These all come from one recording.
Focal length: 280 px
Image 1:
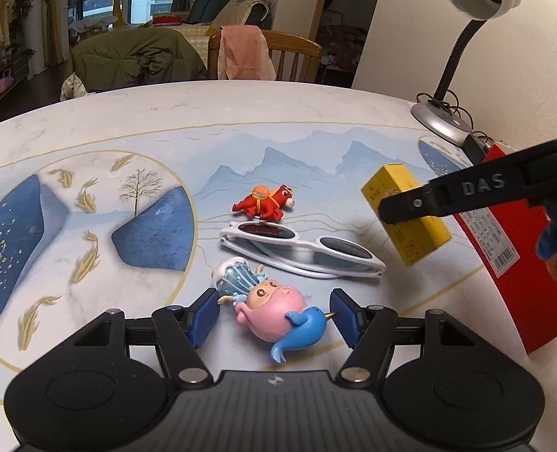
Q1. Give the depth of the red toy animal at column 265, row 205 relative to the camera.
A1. 0.229 metres, roughly.

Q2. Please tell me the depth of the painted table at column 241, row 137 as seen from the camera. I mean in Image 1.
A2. Approximately 0.322 metres.

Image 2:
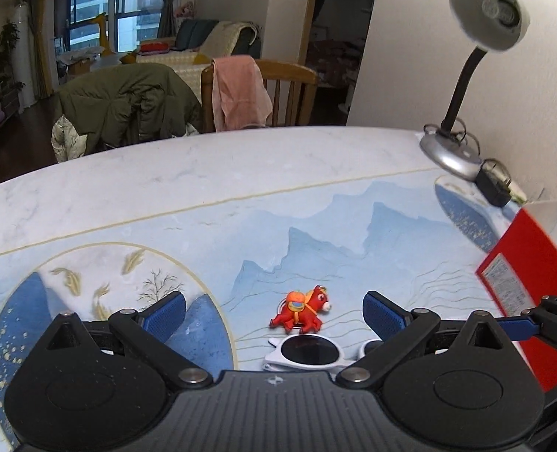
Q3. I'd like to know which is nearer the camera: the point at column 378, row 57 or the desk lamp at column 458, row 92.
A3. The nearer one is the desk lamp at column 458, row 92.

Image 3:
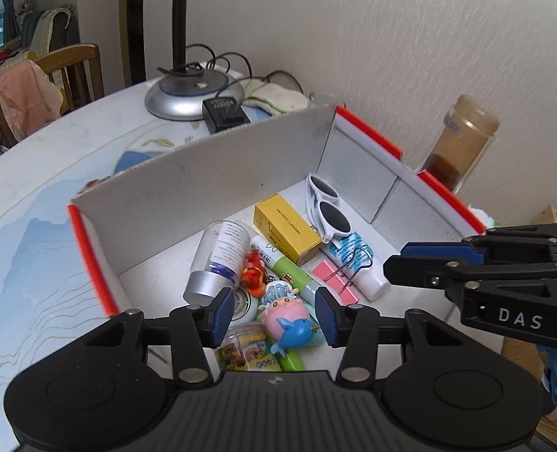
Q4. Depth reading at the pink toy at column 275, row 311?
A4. Somewhere near 0.194 metres.

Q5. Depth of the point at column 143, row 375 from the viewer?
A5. It's about 0.055 metres away.

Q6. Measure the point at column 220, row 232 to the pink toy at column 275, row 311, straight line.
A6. Somewhere around 0.076 metres.

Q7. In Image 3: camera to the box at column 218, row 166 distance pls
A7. 0.238 metres or so.

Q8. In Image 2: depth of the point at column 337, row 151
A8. The camera is 0.452 metres from the point at column 337, row 151.

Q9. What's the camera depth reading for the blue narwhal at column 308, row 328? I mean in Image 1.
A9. About 0.126 metres from the camera.

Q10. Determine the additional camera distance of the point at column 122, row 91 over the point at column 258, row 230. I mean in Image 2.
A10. It's 0.530 metres farther away.

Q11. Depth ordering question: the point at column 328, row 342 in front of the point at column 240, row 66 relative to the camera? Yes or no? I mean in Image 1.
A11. yes

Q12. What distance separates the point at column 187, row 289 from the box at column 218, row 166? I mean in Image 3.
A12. 0.110 metres or so.

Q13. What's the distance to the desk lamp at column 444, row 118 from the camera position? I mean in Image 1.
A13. Roughly 0.495 metres.

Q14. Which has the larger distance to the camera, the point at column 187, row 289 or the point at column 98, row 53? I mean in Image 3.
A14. The point at column 98, row 53, it's more distant.

